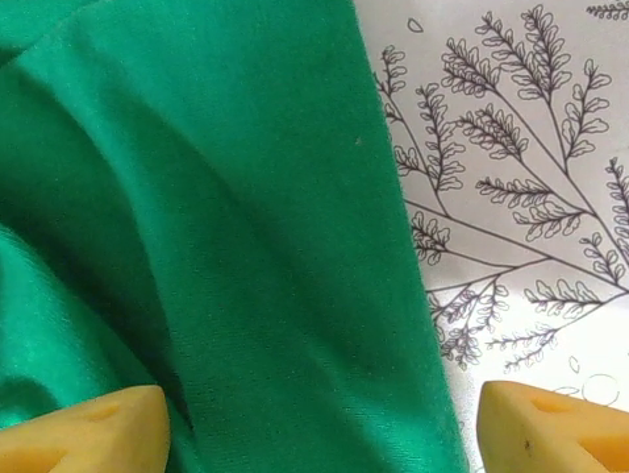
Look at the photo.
Prompt: Tell me the distance from the camera to the surface at (178, 308). No need to be exact. Reply in plain English.
Response: Somewhere near 11 cm.

Prompt: How far from the camera would you say the surface at (12, 351) is? No need to be exact. Reply in plain English.
Response: Roughly 11 cm.

Prompt: Could you tell me how far apart the surface at (100, 297) and the surface at (12, 351) really are? No need to be exact. Reply in plain English.
Response: Around 2 cm.

Prompt: What's the distance between the surface at (392, 55) and the surface at (395, 179)? No need to be exact. Reply in plain English.
Response: 3 cm or so.

Prompt: If I drew a straight line from the surface at (178, 308) to the surface at (144, 116), how long would it be? No need to be exact. Reply in plain English.
Response: I'd say 4 cm.

Prompt: Find the distance between the surface at (144, 116) and the camera. No need to be exact. Reply in plain English.
Response: Somewhere near 11 cm.

